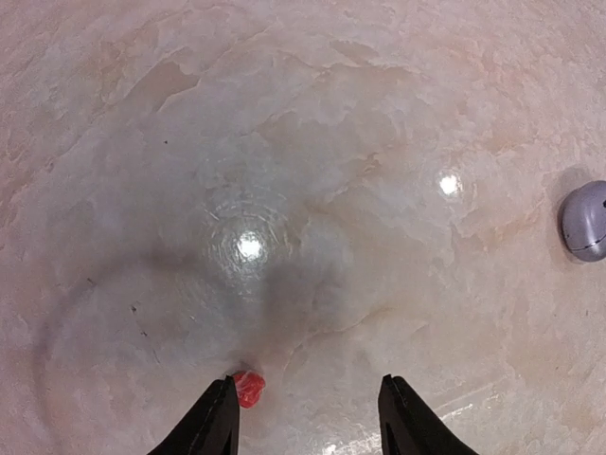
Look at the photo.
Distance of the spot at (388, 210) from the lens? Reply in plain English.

Somewhere near 6.5in.

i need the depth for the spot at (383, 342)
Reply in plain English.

It's roughly 6.1in from the lens.

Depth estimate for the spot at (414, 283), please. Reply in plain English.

Roughly 6.3in.

